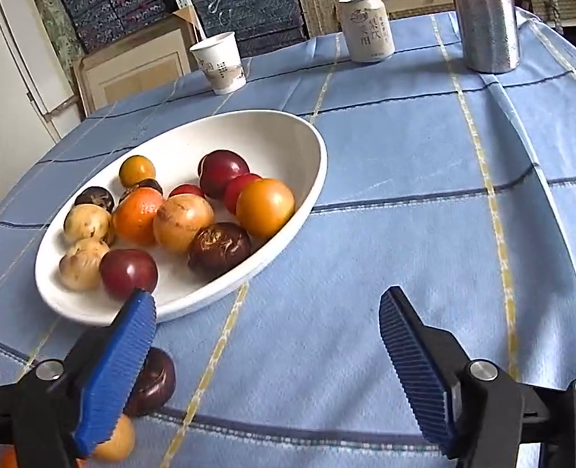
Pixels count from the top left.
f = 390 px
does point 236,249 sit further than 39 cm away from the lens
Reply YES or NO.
NO
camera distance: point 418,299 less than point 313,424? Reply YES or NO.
NO
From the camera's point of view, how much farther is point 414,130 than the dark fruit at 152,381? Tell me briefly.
Around 13.7 cm deeper.
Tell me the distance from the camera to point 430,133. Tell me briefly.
30.9 cm from the camera.
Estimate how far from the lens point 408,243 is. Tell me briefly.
Somewhere near 23.0 cm.
